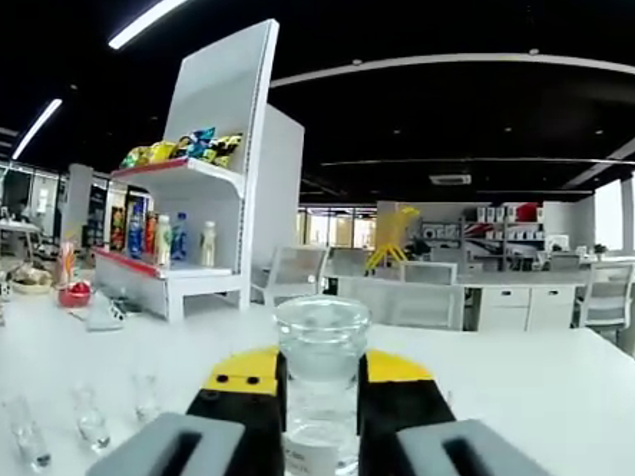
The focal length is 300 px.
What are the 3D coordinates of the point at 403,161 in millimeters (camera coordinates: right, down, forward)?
(1494, -1312, 4978)

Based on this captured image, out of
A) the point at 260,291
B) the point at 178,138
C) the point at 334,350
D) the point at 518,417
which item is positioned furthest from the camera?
the point at 260,291

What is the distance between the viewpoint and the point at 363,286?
46.72 inches

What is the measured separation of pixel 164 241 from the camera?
0.95 metres

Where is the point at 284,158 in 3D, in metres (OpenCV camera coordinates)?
(-0.409, -0.974, 3.622)

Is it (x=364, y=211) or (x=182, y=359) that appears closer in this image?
(x=182, y=359)

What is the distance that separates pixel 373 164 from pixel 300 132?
1.86 meters

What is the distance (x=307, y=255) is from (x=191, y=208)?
107.9 cm

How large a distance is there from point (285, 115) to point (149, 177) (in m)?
2.87

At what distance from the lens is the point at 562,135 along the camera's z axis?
10.069 ft

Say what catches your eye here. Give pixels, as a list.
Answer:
- clear glass reagent bottle [321, 353]
- white label [314, 455]
- white table [601, 410]

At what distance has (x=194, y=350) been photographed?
0.70 meters

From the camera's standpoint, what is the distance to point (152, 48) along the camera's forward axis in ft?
7.86

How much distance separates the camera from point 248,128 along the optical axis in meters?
1.17

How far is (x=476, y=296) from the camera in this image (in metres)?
2.15

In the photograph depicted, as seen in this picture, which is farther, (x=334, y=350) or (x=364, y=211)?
(x=364, y=211)

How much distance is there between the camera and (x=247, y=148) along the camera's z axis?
1.17 m

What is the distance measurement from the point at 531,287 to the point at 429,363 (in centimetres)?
177.7
